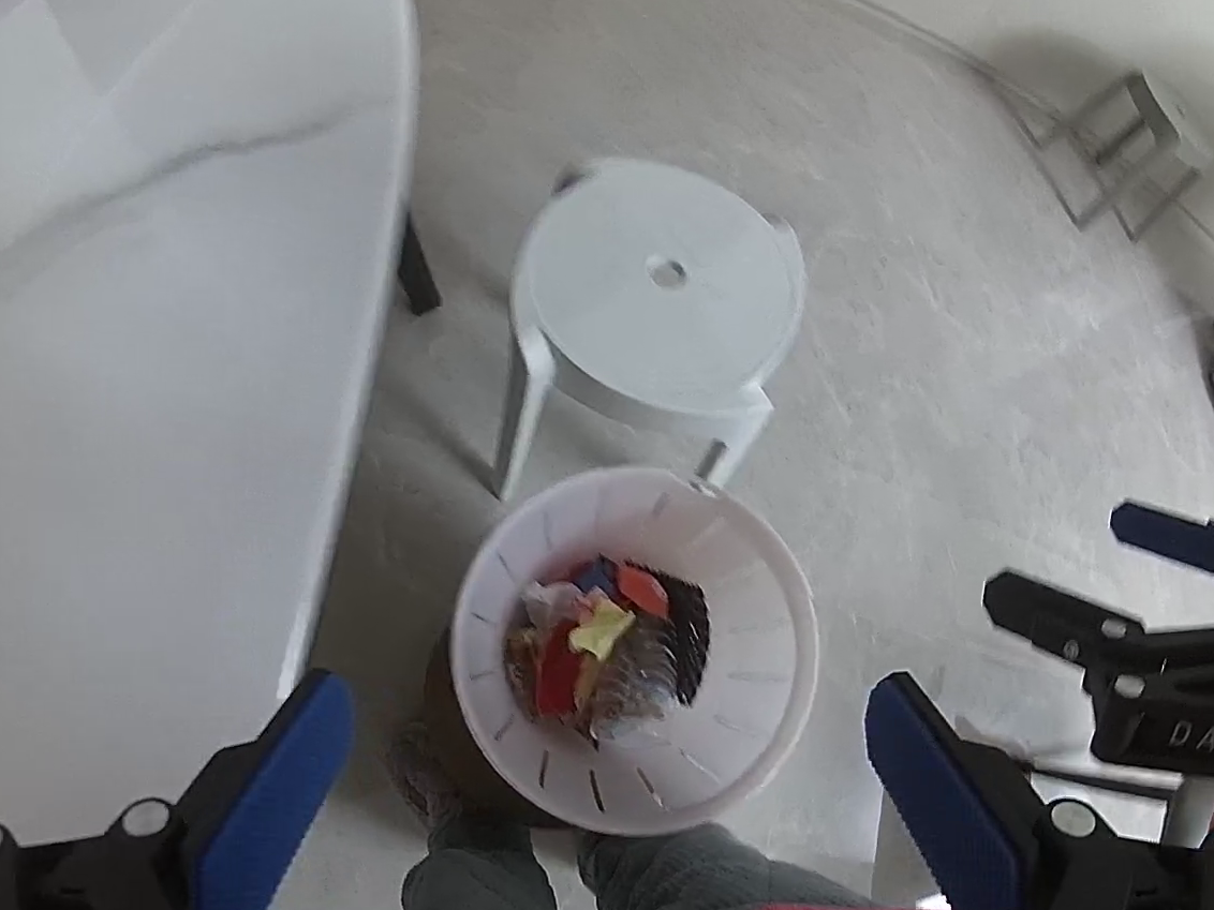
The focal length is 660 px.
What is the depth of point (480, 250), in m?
1.06
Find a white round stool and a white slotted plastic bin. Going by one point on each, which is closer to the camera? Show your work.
White round stool: pixel (659, 300), depth ≈ 59.4 cm
White slotted plastic bin: pixel (724, 745), depth ≈ 50.2 cm
Compare the depths: 50.2 < 59.4
Closer to the camera: white slotted plastic bin
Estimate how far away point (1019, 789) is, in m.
0.07
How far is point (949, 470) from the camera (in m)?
1.09
